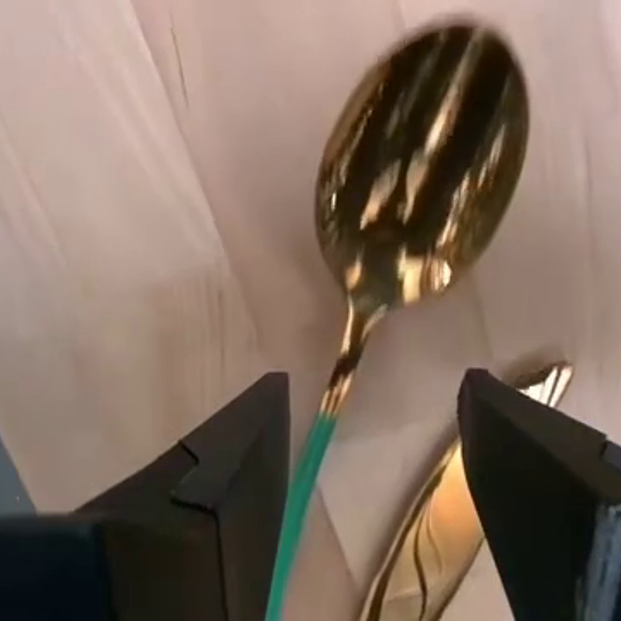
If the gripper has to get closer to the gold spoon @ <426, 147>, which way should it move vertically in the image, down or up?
Up
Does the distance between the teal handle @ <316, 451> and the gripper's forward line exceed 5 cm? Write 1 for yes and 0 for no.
0
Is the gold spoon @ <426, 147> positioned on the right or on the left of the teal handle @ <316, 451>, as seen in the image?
Right
